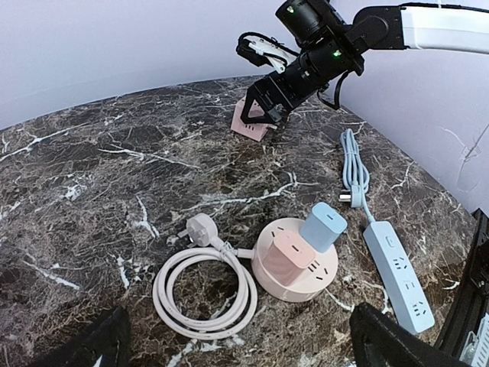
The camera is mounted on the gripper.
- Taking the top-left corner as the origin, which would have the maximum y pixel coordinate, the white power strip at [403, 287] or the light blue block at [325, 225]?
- the white power strip
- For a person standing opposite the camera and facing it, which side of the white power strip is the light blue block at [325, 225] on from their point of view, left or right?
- right
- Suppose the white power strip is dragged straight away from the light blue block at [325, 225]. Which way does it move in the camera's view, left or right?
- right
